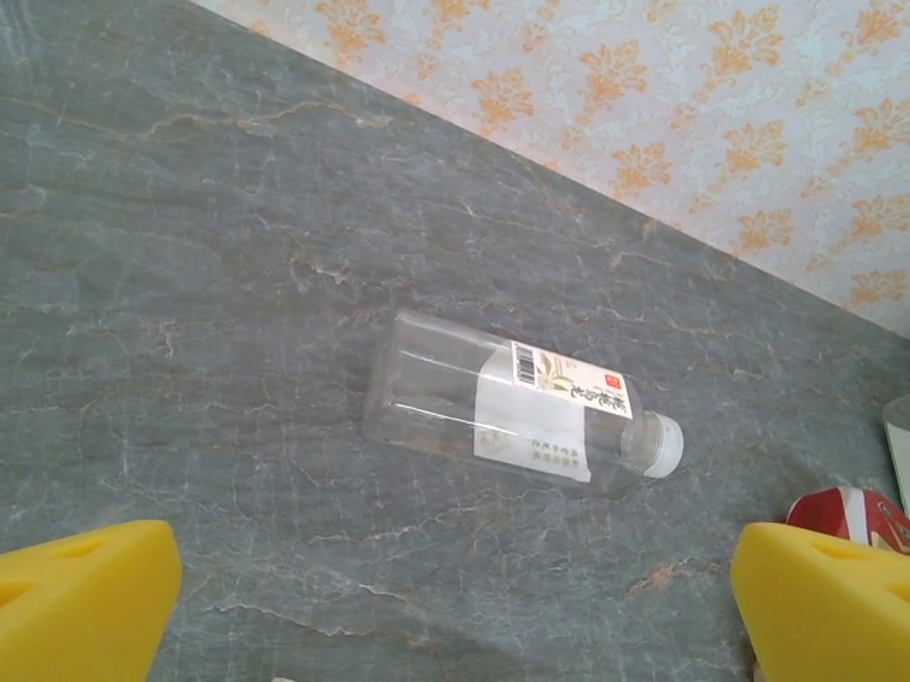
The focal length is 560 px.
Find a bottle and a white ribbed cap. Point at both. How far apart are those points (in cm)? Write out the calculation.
Bottle: at (459, 391), depth ≈ 29.6 cm
White ribbed cap: at (671, 444), depth ≈ 33.9 cm
Gap across the image ≈ 13.5 cm
Depth gap = 33.9 - 29.6 = 4.3 cm
Straight-line distance = sqrt(gap across the image^2 + depth gap^2) = sqrt(13.5^2 + 4.3^2) = 14.2 cm
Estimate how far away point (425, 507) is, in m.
0.306
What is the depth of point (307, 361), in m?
0.326
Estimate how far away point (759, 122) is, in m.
0.462
